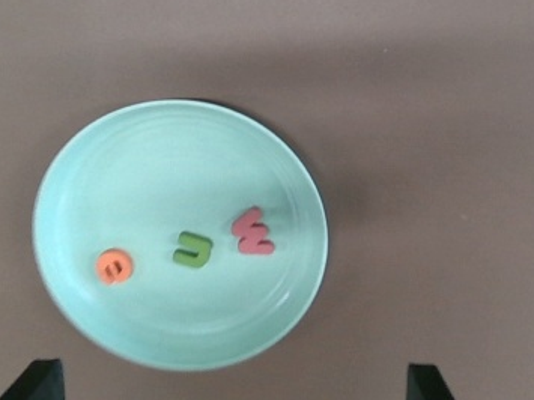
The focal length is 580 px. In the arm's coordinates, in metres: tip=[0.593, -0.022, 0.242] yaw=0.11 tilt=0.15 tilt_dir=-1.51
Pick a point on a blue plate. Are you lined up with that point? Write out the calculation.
Blue plate: at (209, 209)
Where the gripper would land: (261, 159)
Offset right in the image ≈ -0.037 m
Offset up in the image ≈ -0.038 m
Image right, in the arm's axes = (cos(yaw), sin(yaw)) = (cos(0.11), sin(0.11)) = (0.994, 0.110)
Image up, in the arm's axes = (-sin(yaw), cos(yaw)) = (-0.110, 0.994)
Move = offset right × image right + offset up × image up = -0.037 × (0.994, 0.110) + (-0.038) × (-0.110, 0.994) = (-0.033, -0.042) m
Goal = tip + move = (0.593, -0.022) + (-0.033, -0.042) = (0.560, -0.064) m
Length of the move = √((-0.033)² + (-0.042)²) = 0.053 m
Lined up (within 0.02 m)? 0.053 ≥ 0.02, so no
